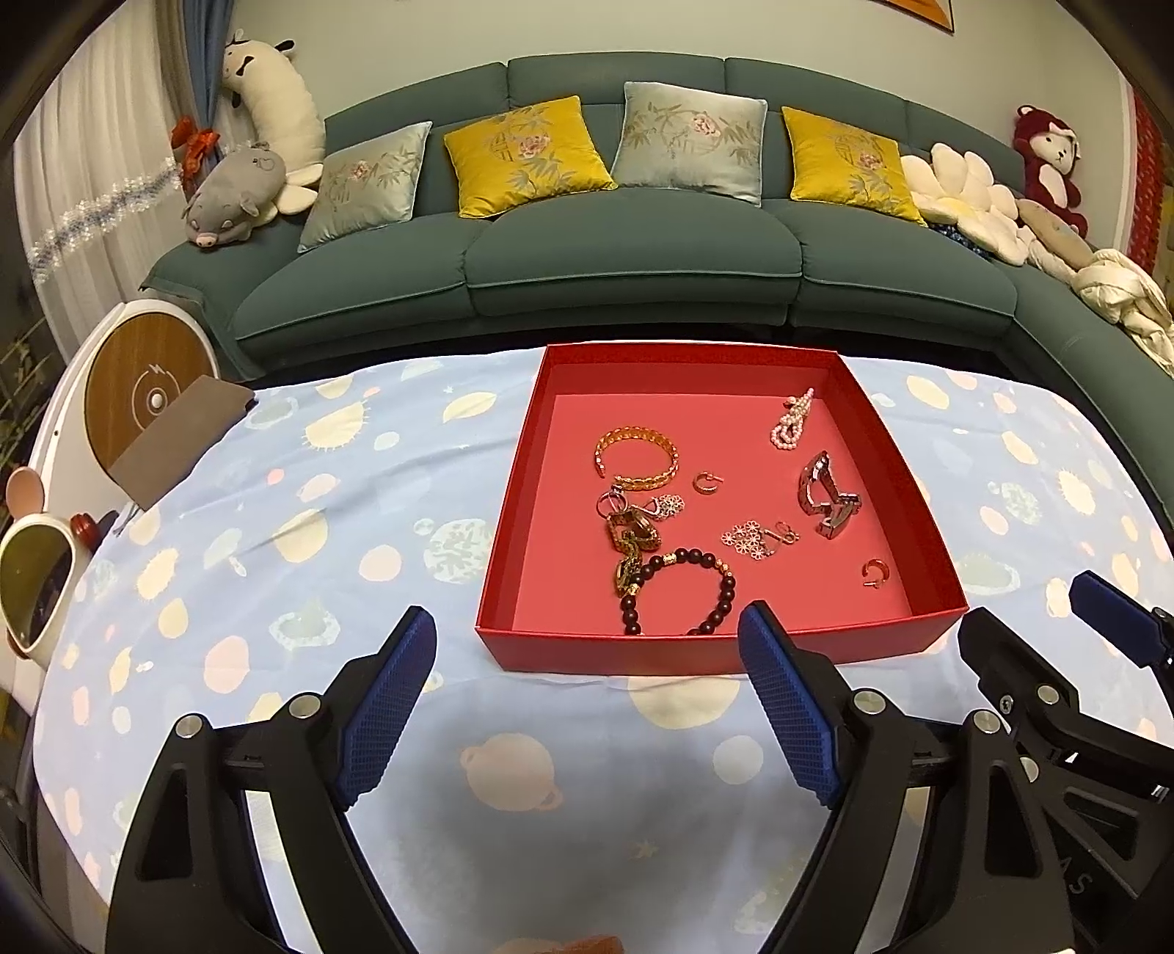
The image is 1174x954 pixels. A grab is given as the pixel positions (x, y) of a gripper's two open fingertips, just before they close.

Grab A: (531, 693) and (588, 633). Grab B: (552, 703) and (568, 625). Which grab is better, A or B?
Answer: A

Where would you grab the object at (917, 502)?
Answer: [[503, 470], [558, 474]]

